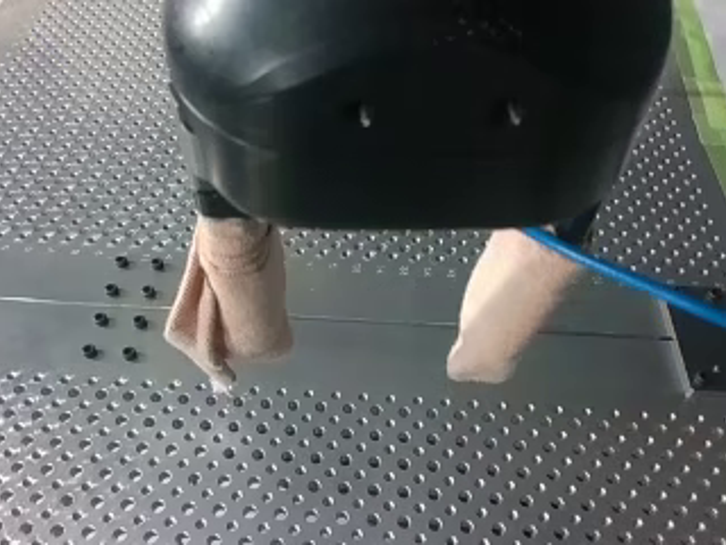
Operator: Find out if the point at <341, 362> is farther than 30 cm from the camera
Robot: Yes
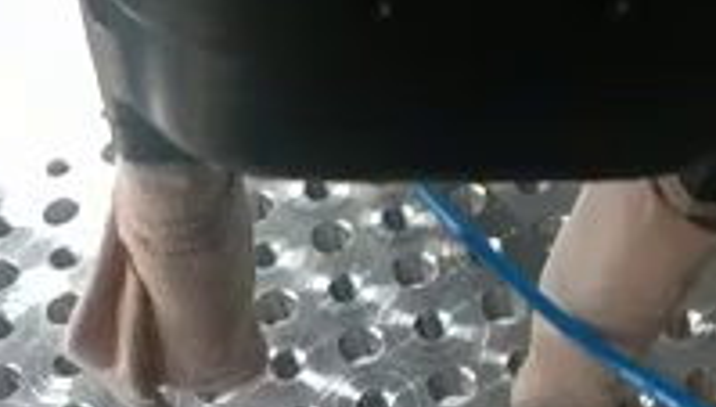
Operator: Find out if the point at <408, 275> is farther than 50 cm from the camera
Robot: No
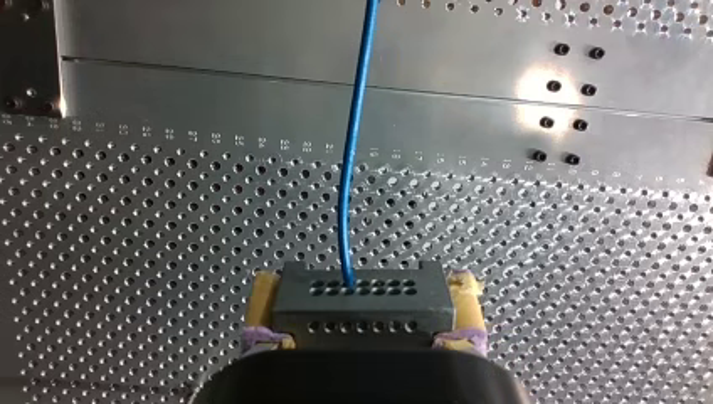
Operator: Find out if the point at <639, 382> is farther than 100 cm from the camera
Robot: No
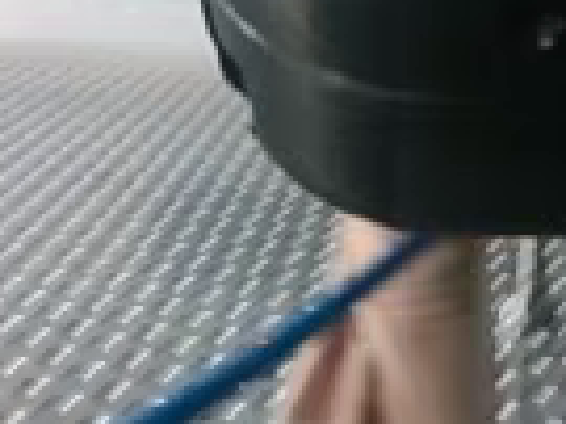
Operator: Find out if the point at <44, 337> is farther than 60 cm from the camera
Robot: No
